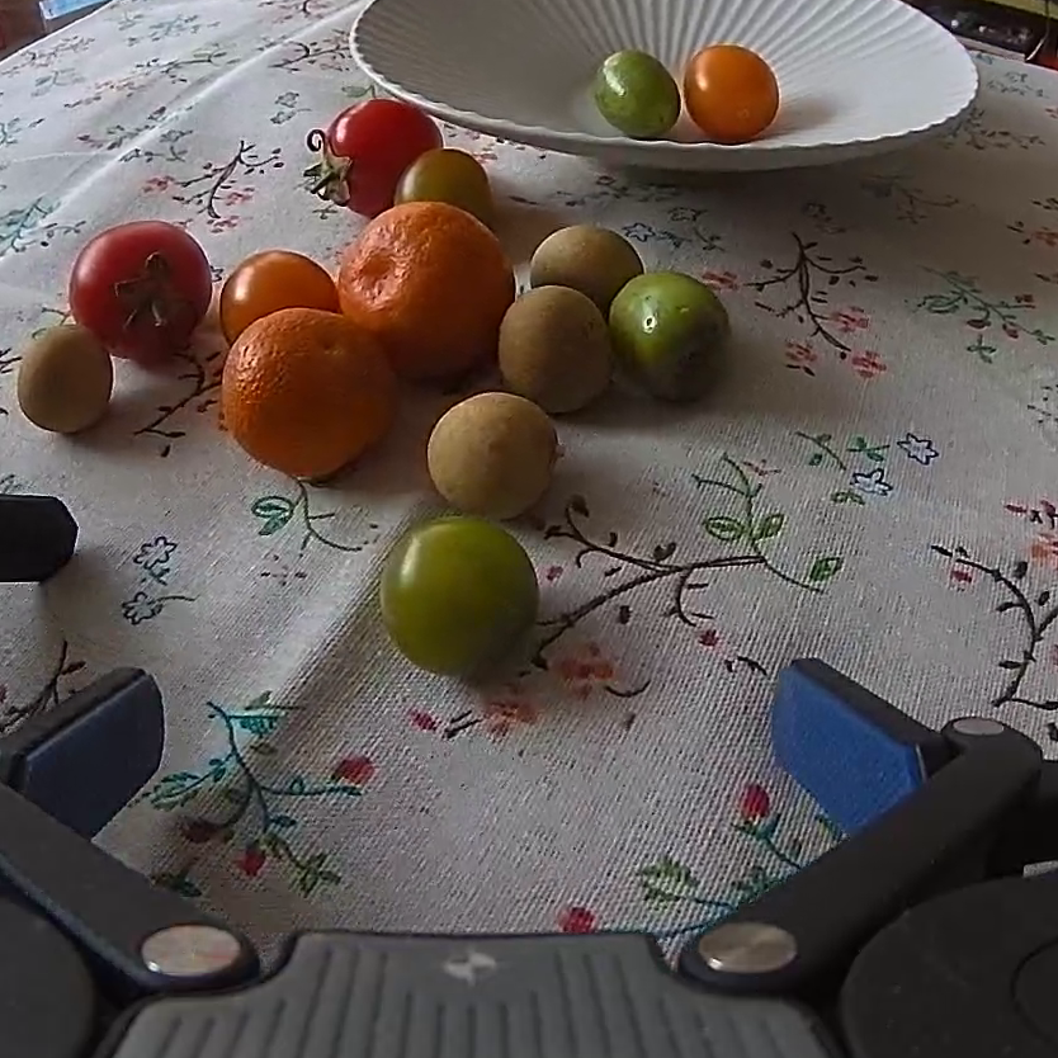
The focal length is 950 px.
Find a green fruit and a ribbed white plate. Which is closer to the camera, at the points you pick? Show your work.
Green fruit: at (457, 591), depth ≈ 15.2 cm
Ribbed white plate: at (499, 42), depth ≈ 32.2 cm
Compare the depths: 15.2 < 32.2
Closer: green fruit
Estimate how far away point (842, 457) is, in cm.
18.7
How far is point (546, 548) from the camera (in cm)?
17.8
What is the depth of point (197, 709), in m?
0.159
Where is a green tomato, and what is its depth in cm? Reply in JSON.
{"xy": [633, 88], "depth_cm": 27.7}
